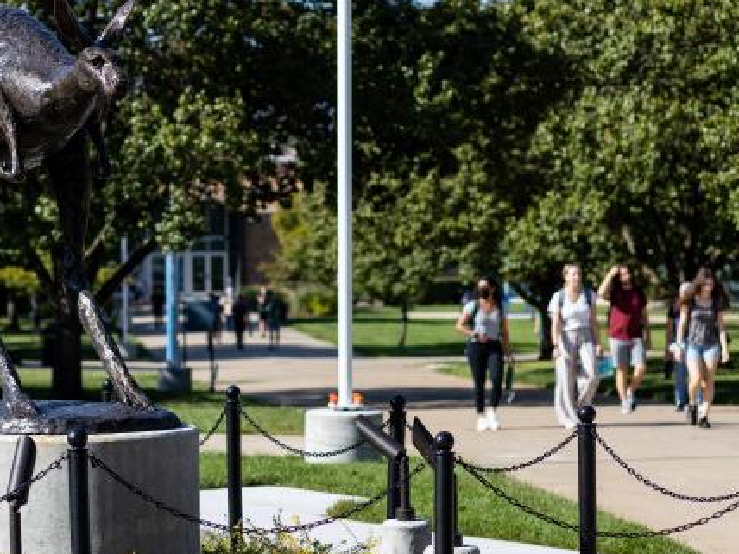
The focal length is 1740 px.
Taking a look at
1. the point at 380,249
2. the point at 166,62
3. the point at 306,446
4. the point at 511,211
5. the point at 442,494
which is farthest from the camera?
the point at 380,249

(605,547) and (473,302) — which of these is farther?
(473,302)

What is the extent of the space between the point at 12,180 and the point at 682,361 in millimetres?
14128

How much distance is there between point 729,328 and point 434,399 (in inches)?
1473

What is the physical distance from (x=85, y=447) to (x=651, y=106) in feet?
75.0

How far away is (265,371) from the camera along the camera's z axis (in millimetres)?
36184

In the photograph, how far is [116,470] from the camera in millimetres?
8649

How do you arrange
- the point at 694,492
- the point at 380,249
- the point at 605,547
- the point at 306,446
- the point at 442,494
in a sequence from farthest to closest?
the point at 380,249 > the point at 306,446 > the point at 694,492 > the point at 605,547 > the point at 442,494

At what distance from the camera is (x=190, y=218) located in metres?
23.5

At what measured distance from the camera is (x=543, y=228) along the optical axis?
35.1 metres

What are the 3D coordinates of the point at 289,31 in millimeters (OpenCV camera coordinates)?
(-1185, -3619, 25619)

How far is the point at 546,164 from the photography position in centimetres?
3708

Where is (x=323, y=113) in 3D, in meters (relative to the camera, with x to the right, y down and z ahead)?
(-0.70, -2.50, 26.50)

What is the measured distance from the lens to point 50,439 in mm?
8688

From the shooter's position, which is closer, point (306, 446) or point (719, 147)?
point (306, 446)

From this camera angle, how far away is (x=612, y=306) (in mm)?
21313

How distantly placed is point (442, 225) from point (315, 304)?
37.1 metres

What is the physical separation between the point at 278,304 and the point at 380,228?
170 inches

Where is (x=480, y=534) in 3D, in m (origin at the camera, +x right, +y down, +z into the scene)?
(0.80, 1.84, 12.50)

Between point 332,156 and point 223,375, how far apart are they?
392 inches

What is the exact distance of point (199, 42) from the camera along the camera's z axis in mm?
24587

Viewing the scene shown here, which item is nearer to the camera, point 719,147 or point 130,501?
point 130,501

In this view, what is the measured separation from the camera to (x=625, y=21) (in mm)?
30658
